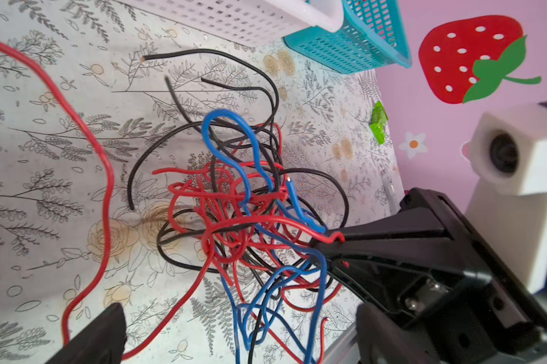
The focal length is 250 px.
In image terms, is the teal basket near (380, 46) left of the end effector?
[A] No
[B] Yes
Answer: A
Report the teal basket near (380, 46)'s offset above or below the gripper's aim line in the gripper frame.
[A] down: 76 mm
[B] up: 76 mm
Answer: B
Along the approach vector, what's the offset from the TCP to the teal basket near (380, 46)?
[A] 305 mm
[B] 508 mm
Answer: A
